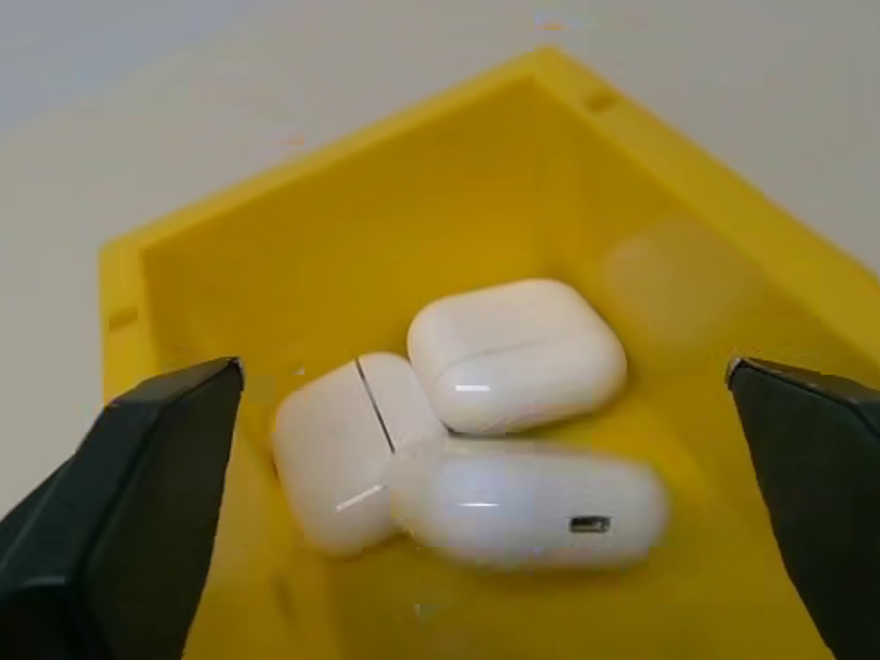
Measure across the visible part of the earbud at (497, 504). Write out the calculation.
Physical size ~ 5.6 cm
Endpoints: (391, 498), (667, 514)
Size in the image = sqrt((667 - 391)**2 + (514 - 498)**2) = 276 px
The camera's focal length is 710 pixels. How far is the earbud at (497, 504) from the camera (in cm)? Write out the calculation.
Depth = focal length * physical size / size in the image = 710 * 5.6 / 276 = 14.4 cm
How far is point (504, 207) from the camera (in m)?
0.180
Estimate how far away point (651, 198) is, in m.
0.134
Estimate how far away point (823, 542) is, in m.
0.080
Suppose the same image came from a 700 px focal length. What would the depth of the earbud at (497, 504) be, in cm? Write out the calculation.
Depth = focal length * physical size / size in the image = 700 * 5.6 / 276 = 14.2 cm
